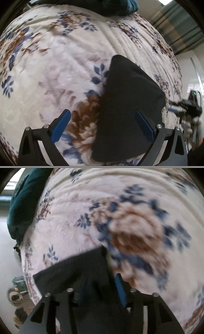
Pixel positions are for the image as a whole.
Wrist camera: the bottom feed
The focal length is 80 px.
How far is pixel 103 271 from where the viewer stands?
121 millimetres

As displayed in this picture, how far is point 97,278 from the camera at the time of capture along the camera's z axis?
118 mm

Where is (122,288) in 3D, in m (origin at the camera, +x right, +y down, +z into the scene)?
(0.023, 0.036, 0.076)

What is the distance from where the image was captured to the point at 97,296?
0.101 metres

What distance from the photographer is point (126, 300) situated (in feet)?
0.200

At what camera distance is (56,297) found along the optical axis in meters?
0.060

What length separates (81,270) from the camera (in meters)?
0.125

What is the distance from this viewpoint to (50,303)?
5.0 cm

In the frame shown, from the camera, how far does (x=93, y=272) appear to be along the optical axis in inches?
4.84

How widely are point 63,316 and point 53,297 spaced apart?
0.028m

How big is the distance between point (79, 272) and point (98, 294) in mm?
48

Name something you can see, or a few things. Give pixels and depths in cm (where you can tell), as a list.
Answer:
- pale floor (7, 251)
- black garment (76, 270): 12.6 cm

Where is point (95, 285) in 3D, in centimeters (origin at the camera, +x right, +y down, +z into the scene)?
(-1.0, 4.7, 11.2)
